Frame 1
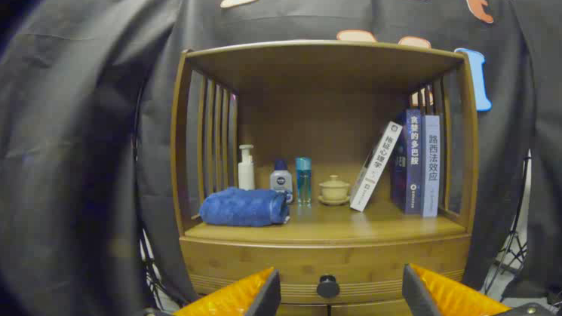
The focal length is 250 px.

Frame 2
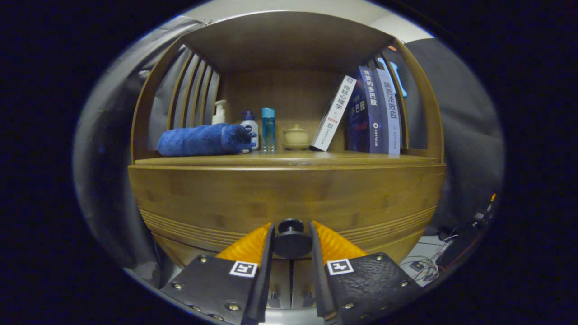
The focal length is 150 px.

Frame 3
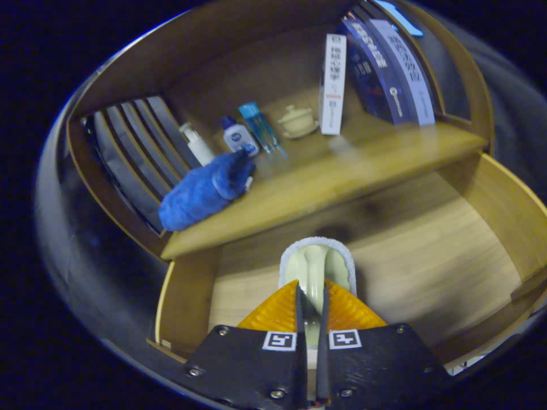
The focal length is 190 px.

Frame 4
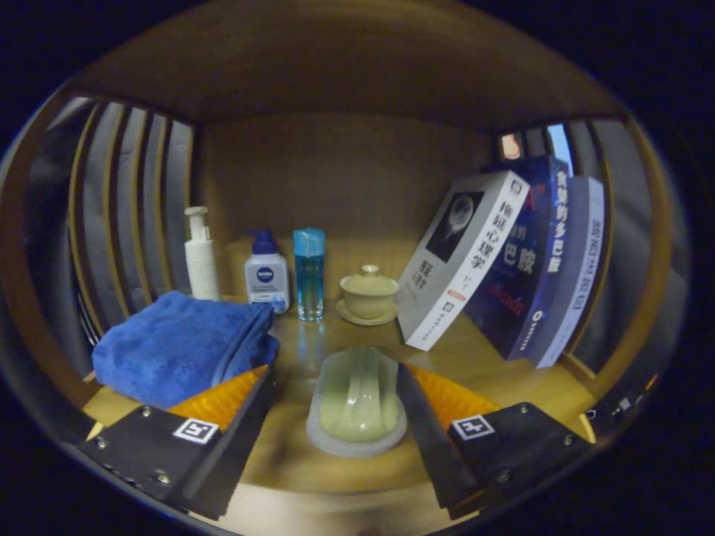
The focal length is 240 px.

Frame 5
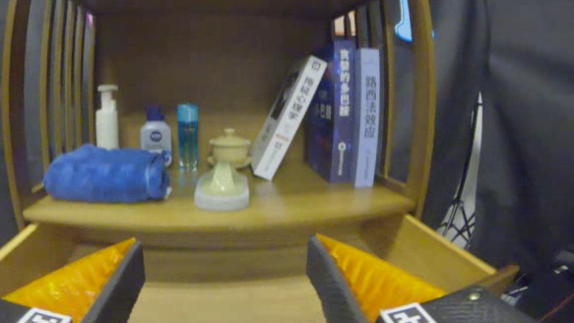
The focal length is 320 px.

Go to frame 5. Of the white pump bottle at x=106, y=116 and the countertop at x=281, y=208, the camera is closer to the countertop.
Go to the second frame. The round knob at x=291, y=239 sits 4.3 inches from the camera.
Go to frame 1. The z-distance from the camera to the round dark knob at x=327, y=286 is 12.7 inches.
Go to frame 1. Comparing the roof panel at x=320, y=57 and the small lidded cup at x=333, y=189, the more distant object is the small lidded cup.
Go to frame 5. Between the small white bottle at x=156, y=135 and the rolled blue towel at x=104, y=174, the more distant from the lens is the small white bottle.
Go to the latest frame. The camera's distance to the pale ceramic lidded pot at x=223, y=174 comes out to 16.5 inches.
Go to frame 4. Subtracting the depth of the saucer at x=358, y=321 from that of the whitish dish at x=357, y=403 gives -6.9 inches.
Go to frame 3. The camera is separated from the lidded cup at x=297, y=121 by 13.7 inches.
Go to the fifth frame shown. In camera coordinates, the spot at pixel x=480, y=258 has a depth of 47.3 inches.
